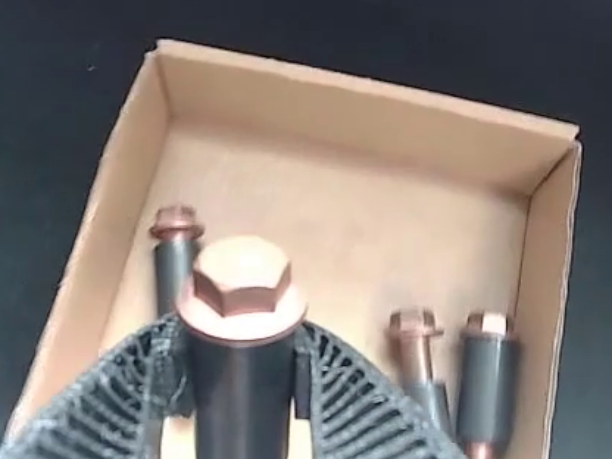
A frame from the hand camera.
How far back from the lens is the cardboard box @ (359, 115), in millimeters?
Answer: 249
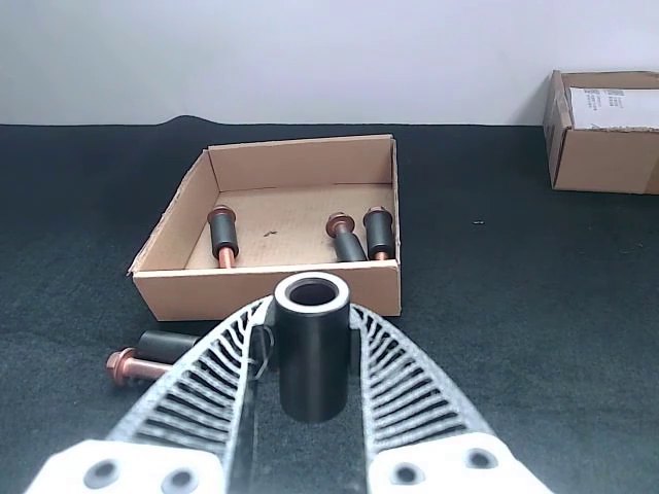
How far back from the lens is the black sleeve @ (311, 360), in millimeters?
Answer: 117
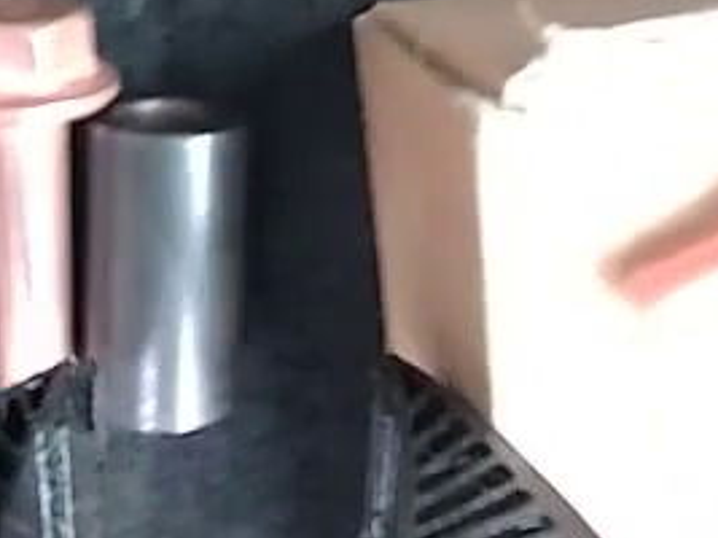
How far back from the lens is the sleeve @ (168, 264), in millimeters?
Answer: 148
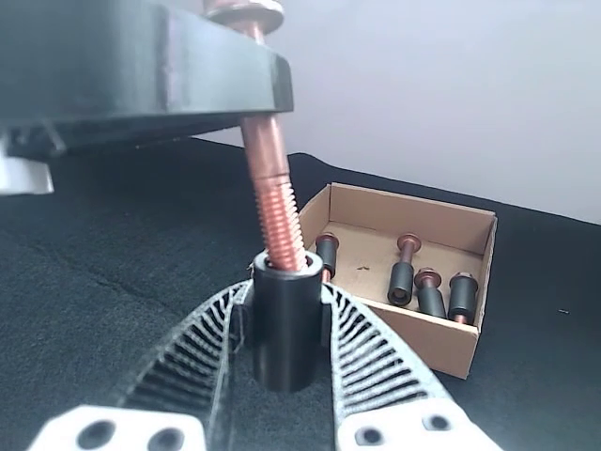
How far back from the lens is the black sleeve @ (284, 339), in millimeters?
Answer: 121
